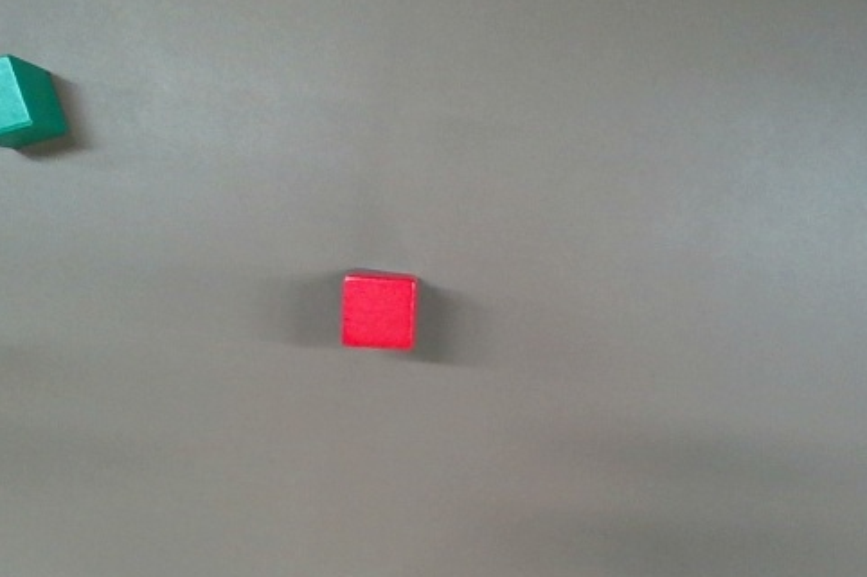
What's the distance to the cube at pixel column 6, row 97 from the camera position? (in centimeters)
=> Estimated at 49.3 cm.
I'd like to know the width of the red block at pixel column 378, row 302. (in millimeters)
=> Close to 52 mm.
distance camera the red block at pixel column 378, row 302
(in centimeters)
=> The red block at pixel column 378, row 302 sits about 50.8 cm away.
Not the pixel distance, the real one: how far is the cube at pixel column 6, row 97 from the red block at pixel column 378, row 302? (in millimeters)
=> roughly 304 mm
